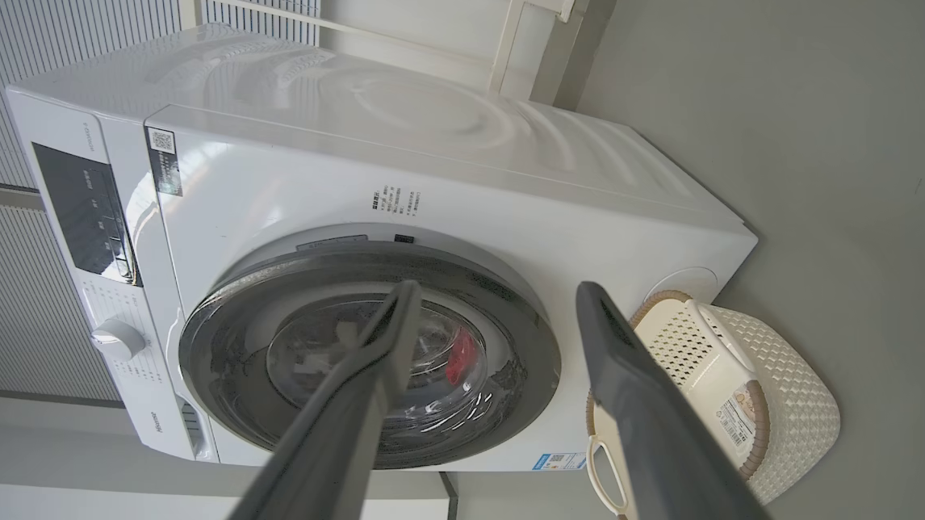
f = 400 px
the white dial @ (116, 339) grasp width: 5.5 centimetres.
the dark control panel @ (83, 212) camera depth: 39.6 centimetres.
